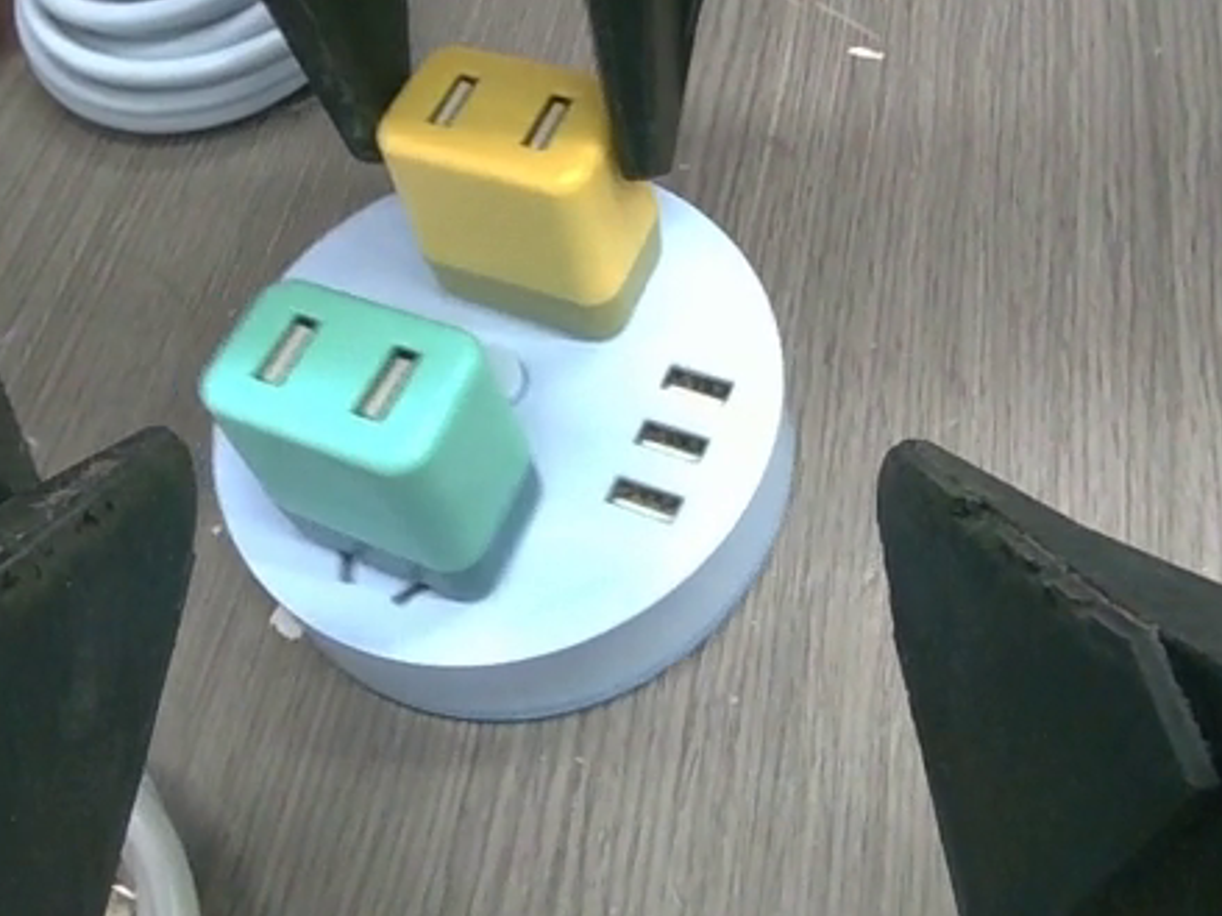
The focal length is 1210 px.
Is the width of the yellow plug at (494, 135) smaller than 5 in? Yes
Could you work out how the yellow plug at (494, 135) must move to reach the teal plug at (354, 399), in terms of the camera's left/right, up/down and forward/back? Left: 0.7 in, down: 1.6 in and back: 1.0 in
